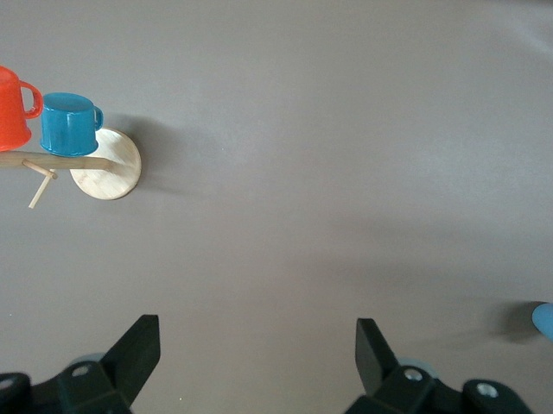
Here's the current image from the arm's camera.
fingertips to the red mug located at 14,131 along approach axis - 20.4 centimeters
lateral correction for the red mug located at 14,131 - left by 27.4 centimeters
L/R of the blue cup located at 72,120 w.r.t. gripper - left
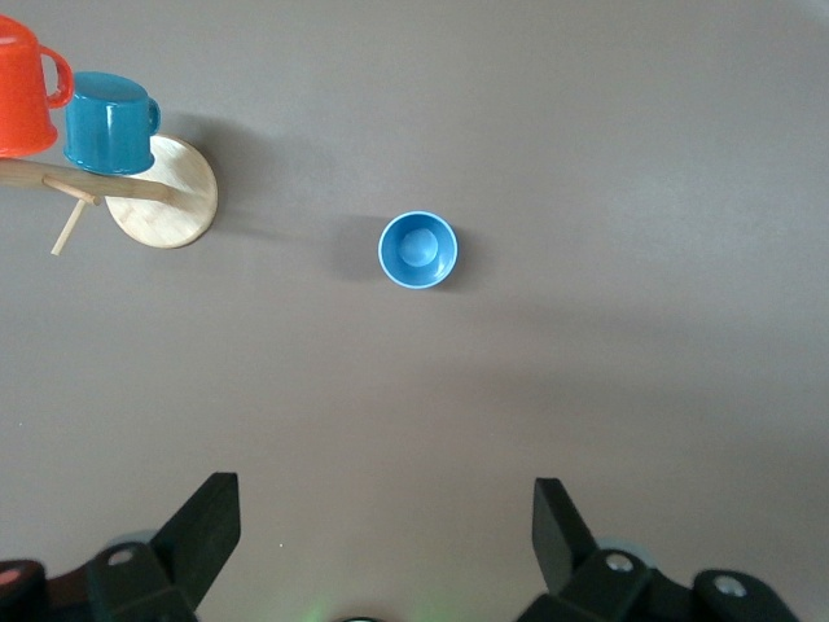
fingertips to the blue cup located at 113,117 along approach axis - 29.1 centimeters
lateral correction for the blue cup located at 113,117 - left by 25.8 centimeters
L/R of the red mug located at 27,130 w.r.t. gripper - left
